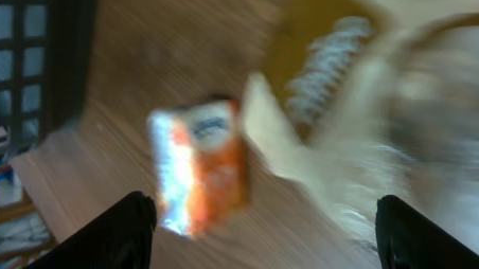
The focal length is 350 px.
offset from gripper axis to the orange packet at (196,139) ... Left: 1.7 in / down: 1.4 in
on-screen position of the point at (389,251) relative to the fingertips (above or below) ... Below
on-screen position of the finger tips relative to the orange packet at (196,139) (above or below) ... Below
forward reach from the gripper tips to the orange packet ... 3.5 in
